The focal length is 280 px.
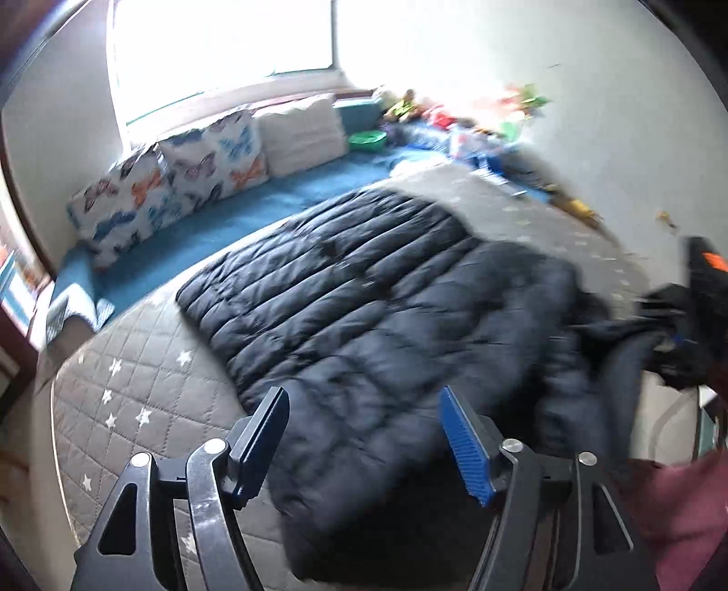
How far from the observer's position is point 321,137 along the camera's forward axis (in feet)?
4.815

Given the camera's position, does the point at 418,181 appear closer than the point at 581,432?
No

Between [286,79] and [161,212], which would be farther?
[286,79]

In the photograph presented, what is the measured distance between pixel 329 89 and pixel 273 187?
1462 mm

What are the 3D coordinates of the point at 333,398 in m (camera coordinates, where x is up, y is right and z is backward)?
(-0.072, -0.028, -0.227)

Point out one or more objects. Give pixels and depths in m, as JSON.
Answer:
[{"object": "blue sofa", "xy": [255, 214], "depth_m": 1.184}]

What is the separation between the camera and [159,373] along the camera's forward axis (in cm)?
29.9

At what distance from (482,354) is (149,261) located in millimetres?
1358

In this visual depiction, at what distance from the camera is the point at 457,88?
136.7 centimetres

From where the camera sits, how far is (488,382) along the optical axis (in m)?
0.225

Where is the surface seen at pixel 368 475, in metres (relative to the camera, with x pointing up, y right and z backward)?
(-0.115, 0.001, -0.175)

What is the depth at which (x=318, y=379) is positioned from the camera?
0.243 meters

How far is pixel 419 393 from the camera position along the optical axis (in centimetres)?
22.3

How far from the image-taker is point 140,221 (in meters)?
1.021

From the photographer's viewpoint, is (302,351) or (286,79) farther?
(286,79)

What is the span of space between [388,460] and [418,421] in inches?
1.55

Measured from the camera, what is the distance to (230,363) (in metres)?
0.284

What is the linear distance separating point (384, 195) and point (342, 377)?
395 mm
